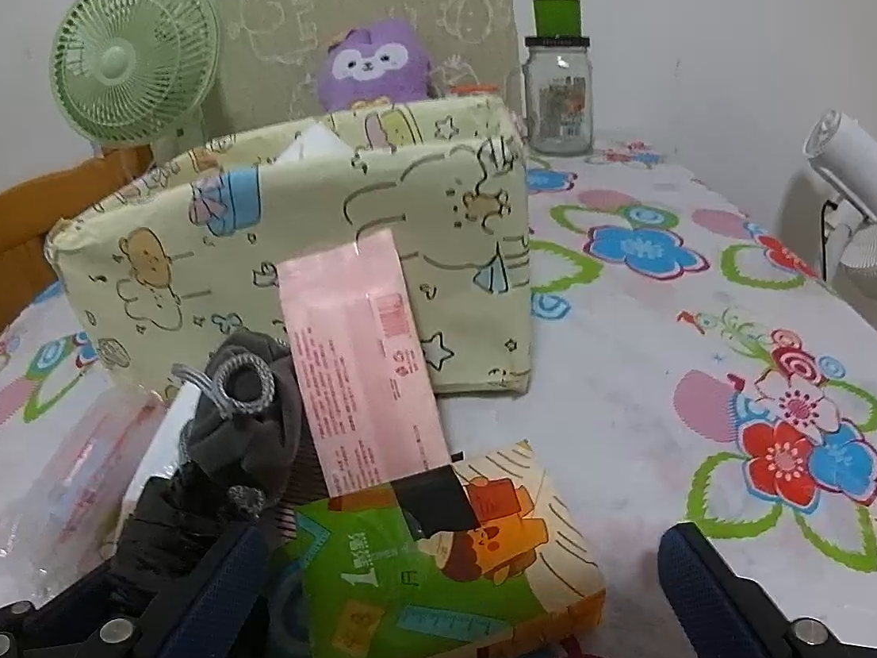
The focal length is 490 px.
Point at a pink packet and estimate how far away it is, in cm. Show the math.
Location: (364, 371)
Edges: (299, 379), (421, 348)
Size in pixels = √((421 - 299)² + (379 - 348)²) = 126 px
Actual size ≈ 3.8 cm
Depth = focal length · actual size / size in pixels = 490 · 3.8 / 126 = 14.8 cm
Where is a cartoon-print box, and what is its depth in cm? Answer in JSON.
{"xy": [308, 244], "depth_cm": 15.0}
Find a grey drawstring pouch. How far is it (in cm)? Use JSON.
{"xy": [245, 418], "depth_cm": 12.1}
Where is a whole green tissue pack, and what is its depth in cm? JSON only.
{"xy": [443, 577], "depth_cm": 11.0}
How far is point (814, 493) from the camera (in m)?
0.137
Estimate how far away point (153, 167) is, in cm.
58.5
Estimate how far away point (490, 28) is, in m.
0.508
